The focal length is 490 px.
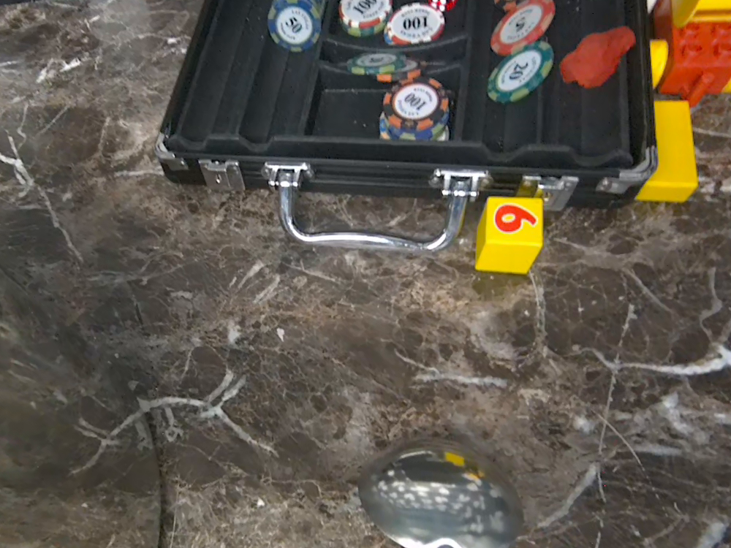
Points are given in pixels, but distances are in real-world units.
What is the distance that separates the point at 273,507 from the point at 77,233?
0.228 metres

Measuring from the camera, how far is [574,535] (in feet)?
0.815

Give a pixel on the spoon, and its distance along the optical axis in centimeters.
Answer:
(441, 524), 21.5 centimeters

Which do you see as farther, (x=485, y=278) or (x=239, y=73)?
(x=239, y=73)

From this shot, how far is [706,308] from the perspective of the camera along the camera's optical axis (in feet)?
1.001

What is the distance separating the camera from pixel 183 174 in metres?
0.320

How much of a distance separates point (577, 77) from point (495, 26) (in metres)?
0.069

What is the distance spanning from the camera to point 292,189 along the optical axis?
12.00 inches

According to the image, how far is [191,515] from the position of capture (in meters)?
0.239

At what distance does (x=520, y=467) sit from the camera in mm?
263

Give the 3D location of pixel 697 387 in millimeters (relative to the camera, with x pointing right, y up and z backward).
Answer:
(160, -56, -284)

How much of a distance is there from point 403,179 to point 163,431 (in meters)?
0.197

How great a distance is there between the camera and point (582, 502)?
257 millimetres

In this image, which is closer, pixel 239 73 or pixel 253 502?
pixel 253 502

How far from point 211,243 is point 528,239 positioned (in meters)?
0.185

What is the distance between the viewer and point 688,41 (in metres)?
0.342

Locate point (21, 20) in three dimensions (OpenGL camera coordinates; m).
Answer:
(-0.327, 0.227, -0.438)

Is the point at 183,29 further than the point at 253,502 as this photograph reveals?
Yes

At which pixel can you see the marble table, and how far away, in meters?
(694, 427), 0.275 meters
